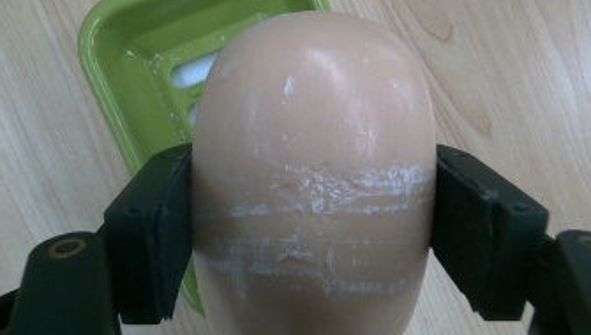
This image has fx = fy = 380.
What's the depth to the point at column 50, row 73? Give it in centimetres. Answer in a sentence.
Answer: From the lens, the point at column 50, row 73 is about 16.4 cm away.
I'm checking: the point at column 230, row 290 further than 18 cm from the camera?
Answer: no
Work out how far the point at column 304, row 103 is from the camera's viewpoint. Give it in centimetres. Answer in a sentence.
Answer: The point at column 304, row 103 has a depth from the camera of 7.7 cm.
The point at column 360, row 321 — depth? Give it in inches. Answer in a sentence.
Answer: The estimated depth of the point at column 360, row 321 from the camera is 3.3 in.
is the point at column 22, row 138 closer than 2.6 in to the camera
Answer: no
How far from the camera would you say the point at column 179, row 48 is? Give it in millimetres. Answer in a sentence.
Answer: In this image, the depth of the point at column 179, row 48 is roughly 162 mm.
